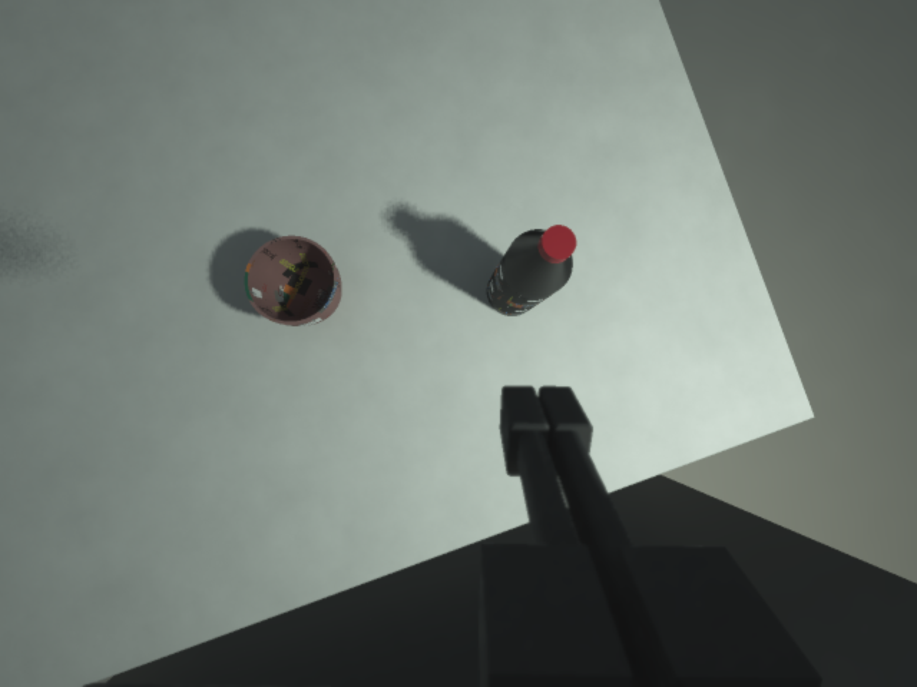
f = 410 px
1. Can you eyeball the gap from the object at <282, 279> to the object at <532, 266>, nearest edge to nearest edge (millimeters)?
179 millimeters.
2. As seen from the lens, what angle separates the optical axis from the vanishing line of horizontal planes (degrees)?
84°.
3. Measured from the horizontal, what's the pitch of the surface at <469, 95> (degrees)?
0°.
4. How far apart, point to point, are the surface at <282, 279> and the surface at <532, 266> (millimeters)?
324 millimeters.
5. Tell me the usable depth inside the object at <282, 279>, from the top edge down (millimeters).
75 millimeters.
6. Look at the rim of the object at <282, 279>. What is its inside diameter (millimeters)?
93 millimeters.
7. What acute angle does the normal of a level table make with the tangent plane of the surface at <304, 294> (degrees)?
90°.
